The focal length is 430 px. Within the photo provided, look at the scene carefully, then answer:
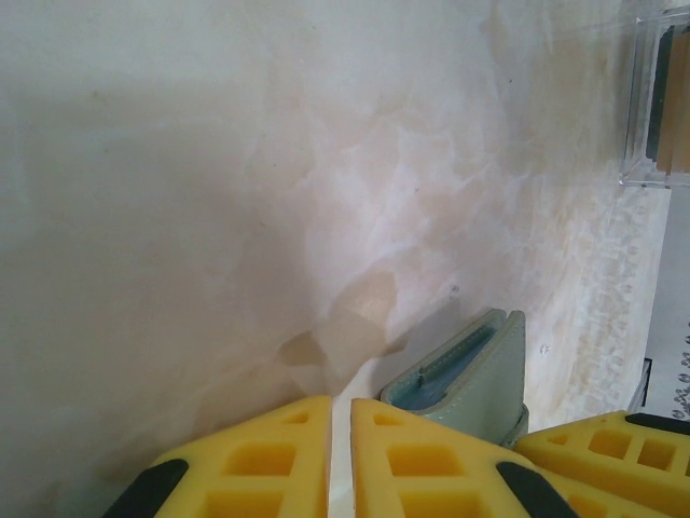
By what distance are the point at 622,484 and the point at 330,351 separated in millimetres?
96

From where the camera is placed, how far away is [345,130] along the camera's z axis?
91 millimetres

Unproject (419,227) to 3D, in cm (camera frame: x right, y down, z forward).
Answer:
(2.3, -1.0, 11.7)

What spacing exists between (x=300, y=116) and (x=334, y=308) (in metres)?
0.04

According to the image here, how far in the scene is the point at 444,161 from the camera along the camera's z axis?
0.398 ft

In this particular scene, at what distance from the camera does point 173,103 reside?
0.207ft

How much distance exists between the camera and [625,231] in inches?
13.26

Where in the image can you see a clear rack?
(652,108)

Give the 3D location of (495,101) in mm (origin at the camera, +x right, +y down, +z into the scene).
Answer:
(52, -53, 138)

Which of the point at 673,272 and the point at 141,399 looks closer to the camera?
the point at 141,399

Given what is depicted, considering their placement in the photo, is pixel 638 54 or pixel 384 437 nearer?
pixel 384 437

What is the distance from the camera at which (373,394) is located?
11.3 centimetres

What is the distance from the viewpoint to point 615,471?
0.12m

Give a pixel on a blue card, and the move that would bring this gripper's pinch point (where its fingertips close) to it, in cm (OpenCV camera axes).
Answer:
(447, 367), offset (3.3, -0.2, 3.8)

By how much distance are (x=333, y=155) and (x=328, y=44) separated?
0.070 feet

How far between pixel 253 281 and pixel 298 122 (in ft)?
0.10

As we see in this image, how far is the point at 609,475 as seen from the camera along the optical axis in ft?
0.40

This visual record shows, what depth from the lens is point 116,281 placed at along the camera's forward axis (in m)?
0.06

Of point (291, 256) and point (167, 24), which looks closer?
point (167, 24)
